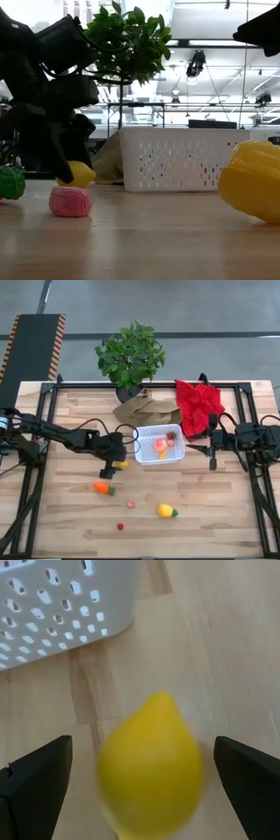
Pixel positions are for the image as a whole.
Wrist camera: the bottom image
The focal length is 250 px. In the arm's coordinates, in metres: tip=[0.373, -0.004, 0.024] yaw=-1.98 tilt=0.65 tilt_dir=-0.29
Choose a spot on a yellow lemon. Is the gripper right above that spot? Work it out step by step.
Yellow lemon: pixel (150, 765)
Spot straight below the gripper: (144, 747)
Gap right in the picture ≈ 0.002 m
Gap up in the picture ≈ -0.008 m
Picture right, in the arm's axes = (cos(yaw), sin(yaw)) = (cos(-1.98), sin(-1.98)) = (-0.398, -0.917)
Picture up, in the arm's axes = (-sin(yaw), cos(yaw)) = (0.917, -0.398)
Move = gap right * picture right + gap up * picture up = 0.002 * (-0.398, -0.917) + (-0.008) * (0.917, -0.398) = (-0.008, 0.001) m
New position = tip + move = (0.373, -0.004) + (-0.008, 0.001) = (0.365, -0.003) m
Length of the move = sqrt((-0.008)^2 + 0.001^2) = 0.008 m
Lined up (within 0.02 m)? 0.008 < 0.02, so yes
